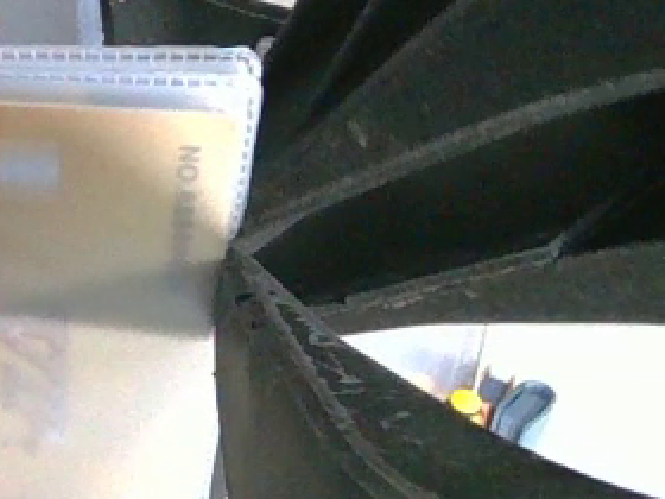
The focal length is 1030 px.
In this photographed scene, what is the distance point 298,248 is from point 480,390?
795 mm

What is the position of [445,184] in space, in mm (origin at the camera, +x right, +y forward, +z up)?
(14, 145, 9)

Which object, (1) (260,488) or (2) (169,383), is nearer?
(1) (260,488)

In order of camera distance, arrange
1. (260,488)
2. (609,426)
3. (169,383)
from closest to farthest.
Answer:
(260,488), (169,383), (609,426)

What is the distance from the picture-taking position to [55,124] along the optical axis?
12.3 cm

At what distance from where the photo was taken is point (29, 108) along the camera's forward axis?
121mm

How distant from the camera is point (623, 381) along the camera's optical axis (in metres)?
1.048

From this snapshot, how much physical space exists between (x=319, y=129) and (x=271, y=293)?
0.026 m

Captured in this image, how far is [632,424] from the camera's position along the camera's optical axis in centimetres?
106.8

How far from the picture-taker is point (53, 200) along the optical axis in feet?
0.428

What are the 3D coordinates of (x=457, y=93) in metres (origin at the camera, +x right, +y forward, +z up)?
(0.014, 0.123, 0.018)

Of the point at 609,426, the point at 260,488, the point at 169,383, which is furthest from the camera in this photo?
the point at 609,426

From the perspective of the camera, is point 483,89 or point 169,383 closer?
point 483,89

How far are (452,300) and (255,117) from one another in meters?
0.038

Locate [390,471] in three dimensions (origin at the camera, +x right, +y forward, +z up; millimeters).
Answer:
(4, 78, -16)

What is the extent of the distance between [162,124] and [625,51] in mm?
52

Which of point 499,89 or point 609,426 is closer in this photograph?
point 499,89

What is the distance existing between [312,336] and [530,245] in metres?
0.040

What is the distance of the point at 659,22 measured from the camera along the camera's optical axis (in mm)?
106

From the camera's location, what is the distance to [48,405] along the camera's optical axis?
15.5cm

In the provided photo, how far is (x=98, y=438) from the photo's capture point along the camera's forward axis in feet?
0.530

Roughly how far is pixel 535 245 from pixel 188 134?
0.046 meters

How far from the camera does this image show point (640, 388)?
3.449 ft
